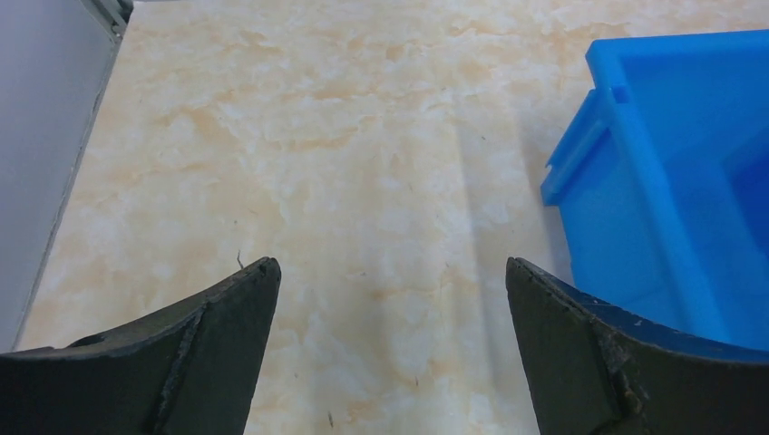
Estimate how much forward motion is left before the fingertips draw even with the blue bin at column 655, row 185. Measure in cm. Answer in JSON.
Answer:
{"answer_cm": 4}
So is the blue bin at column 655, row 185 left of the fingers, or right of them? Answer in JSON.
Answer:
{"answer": "right"}
